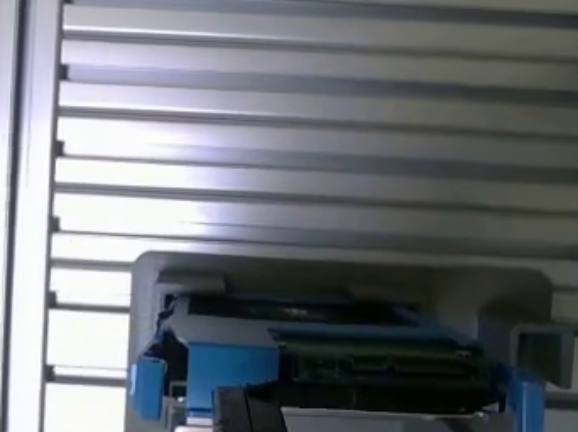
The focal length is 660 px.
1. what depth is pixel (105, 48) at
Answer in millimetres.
334 millimetres
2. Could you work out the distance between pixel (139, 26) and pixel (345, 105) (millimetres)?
115 millimetres
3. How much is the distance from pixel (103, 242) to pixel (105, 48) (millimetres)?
102 millimetres
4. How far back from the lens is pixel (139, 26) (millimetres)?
336 millimetres
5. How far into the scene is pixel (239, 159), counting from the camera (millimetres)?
345 millimetres
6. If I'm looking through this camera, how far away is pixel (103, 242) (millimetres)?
338 millimetres
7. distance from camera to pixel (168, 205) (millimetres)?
342 millimetres
